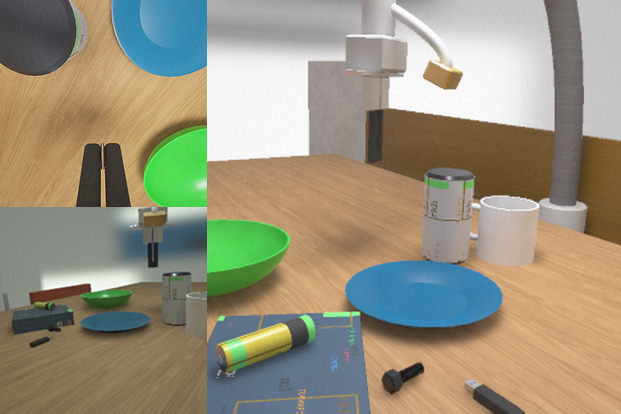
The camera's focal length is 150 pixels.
From the camera's viewpoint, the closer of the can at (30, 33) and pixel (32, 152) is the can at (30, 33).
The camera is separated from the bowl at (195, 167) by 31 cm.
For pixel (107, 134) versus pixel (112, 26), the deeper object is pixel (107, 134).
Comparing how far pixel (79, 124) and the plate at (176, 32) are from the camera, the nearer is the plate at (176, 32).
Of the two, pixel (148, 87) and pixel (0, 179), the farther is pixel (0, 179).
Looking through the camera, pixel (84, 138) is about 28 cm away.
